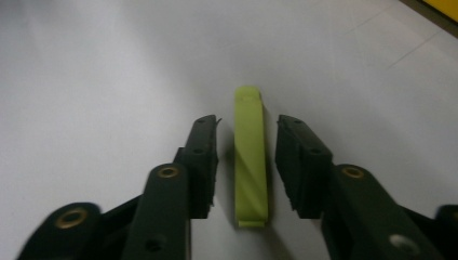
From the image, estimate how long the small green strip at pixel 252,213 really is. around 6.7 centimeters
Tell me the distance from the camera to the small green strip at pixel 252,213. around 9.3 centimeters
